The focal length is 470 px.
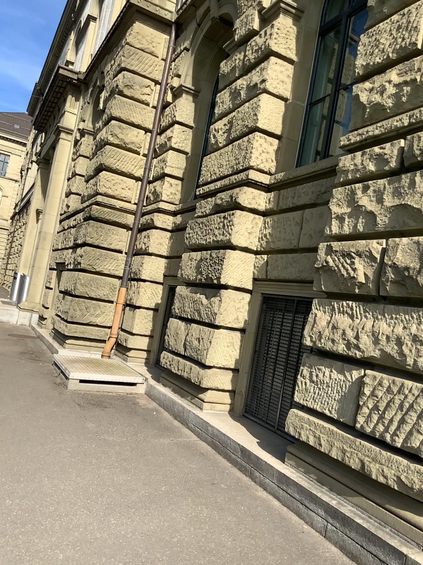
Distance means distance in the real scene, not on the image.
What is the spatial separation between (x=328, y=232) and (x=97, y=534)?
2.97 metres

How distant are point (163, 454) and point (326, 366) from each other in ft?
5.85

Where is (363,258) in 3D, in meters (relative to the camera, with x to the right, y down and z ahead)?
(1.23, -0.15, 3.79)

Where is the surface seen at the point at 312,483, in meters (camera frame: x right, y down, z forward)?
(0.82, 1.65, 3.76)

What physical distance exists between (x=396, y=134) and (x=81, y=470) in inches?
146

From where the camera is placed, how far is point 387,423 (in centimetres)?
323

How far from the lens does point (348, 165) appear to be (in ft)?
13.7

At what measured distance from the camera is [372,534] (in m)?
3.11

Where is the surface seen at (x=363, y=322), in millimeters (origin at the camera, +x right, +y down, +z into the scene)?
(1188, 356, 3648)

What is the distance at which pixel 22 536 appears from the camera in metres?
2.78

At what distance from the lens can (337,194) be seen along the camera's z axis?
4203 mm

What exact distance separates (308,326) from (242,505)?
1.57 metres

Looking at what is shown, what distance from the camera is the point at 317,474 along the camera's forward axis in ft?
12.4

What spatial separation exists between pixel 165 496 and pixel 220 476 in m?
0.73

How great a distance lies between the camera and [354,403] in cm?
355

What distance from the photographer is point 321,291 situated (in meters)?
4.19

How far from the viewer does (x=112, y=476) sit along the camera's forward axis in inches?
149
